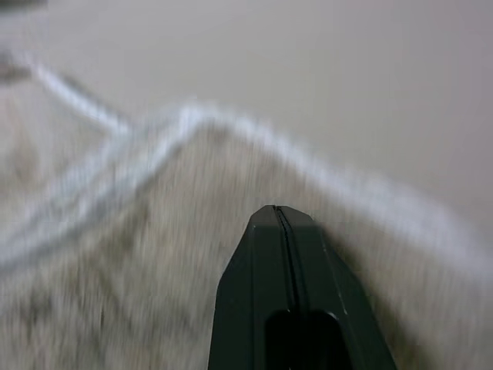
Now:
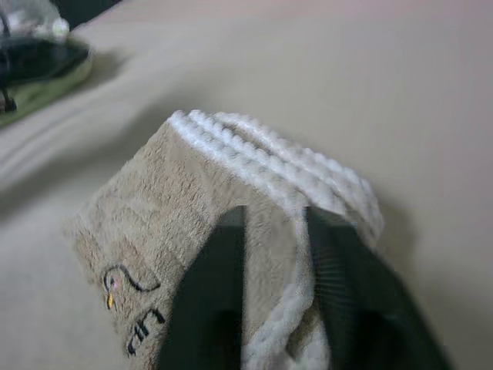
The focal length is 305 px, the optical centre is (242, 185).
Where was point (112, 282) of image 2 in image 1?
out of view
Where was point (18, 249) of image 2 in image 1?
out of view
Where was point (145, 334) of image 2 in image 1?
out of view
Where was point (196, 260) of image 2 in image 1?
on the gripper
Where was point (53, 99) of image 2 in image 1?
out of view
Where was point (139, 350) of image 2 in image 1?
out of view
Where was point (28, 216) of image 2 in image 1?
out of view
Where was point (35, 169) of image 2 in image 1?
out of view
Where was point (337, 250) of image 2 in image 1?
on the gripper
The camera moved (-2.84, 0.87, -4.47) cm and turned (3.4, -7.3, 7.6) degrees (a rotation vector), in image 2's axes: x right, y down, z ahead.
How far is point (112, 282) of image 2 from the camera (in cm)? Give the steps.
In image 1: out of view, so can't triangulate
Estimated depth ~ 15.3 cm
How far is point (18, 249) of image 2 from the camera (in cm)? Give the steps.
In image 1: out of view, so can't triangulate
Estimated depth ~ 22.0 cm
